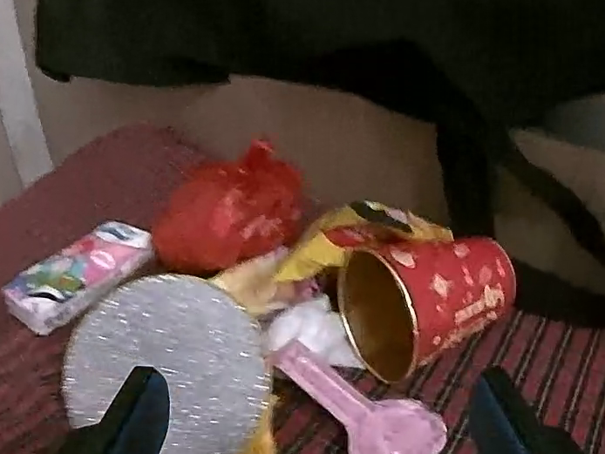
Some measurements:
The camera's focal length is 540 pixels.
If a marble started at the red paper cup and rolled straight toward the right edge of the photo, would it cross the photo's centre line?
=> no
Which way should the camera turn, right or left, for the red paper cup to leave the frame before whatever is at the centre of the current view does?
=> left
